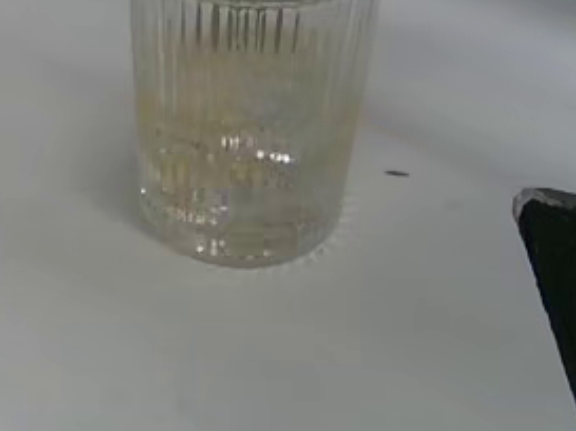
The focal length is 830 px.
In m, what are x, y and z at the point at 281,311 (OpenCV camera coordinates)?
(-0.003, 0.028, 0.251)

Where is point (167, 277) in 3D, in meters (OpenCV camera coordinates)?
(-0.038, 0.019, 0.256)

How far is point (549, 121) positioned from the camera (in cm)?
32.1

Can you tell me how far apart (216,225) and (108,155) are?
0.065m

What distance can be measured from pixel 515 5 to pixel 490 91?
6.8 centimetres

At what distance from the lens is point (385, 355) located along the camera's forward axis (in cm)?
24.2

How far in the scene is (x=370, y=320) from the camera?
25.1cm

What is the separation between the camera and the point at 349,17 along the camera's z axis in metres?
0.211

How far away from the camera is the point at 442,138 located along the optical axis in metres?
0.310

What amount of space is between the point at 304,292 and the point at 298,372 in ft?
0.095

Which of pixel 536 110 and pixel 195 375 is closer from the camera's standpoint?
pixel 195 375

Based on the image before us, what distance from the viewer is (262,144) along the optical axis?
0.749 feet

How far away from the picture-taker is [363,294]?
258 millimetres

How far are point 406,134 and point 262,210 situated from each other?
0.282 feet

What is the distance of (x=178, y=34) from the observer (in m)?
0.207

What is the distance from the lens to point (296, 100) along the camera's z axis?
0.221 meters

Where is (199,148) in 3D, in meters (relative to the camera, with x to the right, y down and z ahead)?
(-0.025, -0.019, 0.230)
